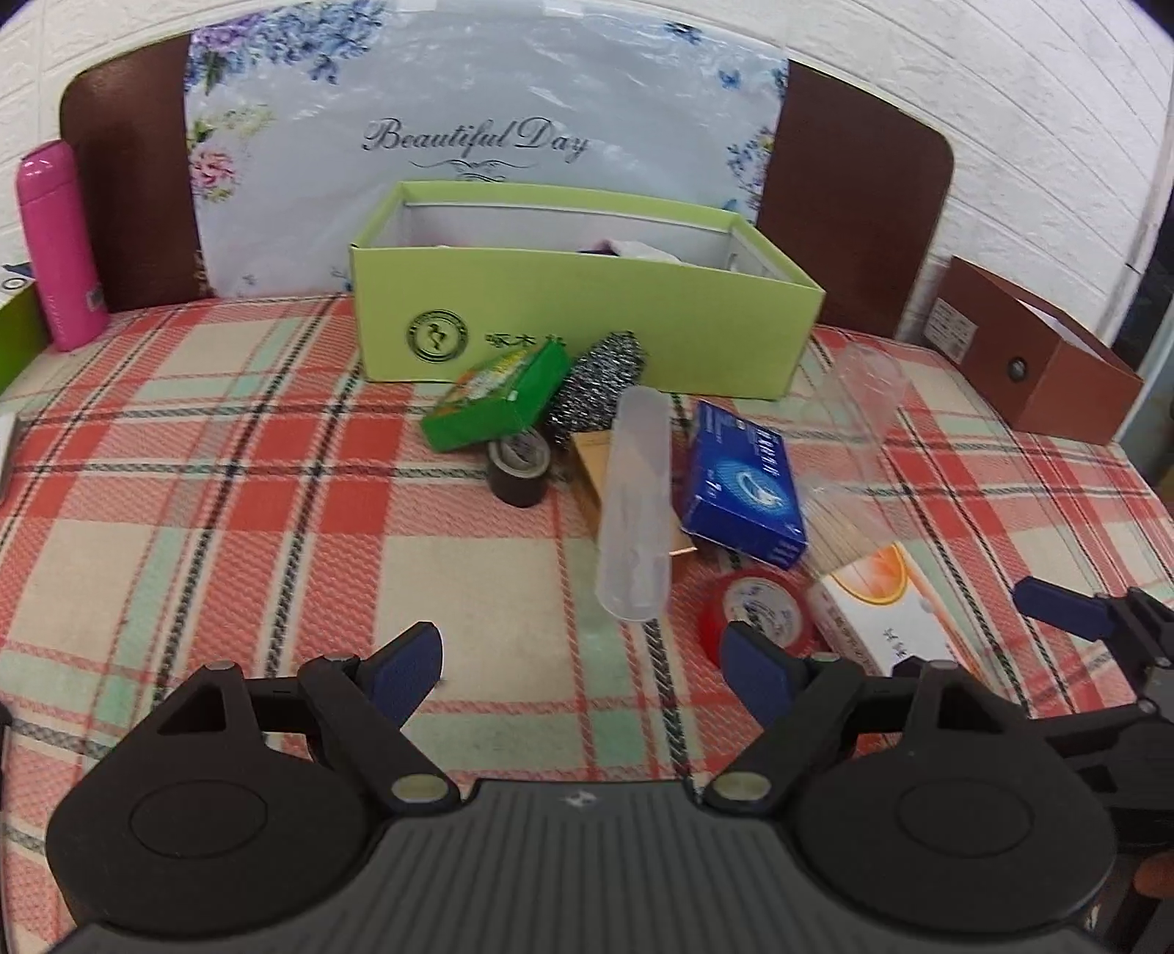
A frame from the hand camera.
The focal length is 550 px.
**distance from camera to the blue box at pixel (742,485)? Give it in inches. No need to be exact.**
The blue box at pixel (742,485) lies at roughly 9 inches from the camera.

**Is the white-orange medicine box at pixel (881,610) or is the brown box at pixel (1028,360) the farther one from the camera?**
For the white-orange medicine box at pixel (881,610) versus the brown box at pixel (1028,360), the deeper object is the brown box.

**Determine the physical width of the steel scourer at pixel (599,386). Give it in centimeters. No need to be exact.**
The span of the steel scourer at pixel (599,386) from edge to edge is 3 centimeters.

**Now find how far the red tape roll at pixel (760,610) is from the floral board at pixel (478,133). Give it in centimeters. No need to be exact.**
The direct distance between the floral board at pixel (478,133) and the red tape roll at pixel (760,610) works out to 37 centimeters.

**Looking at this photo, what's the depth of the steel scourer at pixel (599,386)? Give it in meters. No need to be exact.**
The distance between the lens and the steel scourer at pixel (599,386) is 0.28 meters.

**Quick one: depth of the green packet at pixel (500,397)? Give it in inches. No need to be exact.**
The distance from the camera to the green packet at pixel (500,397) is 9 inches.

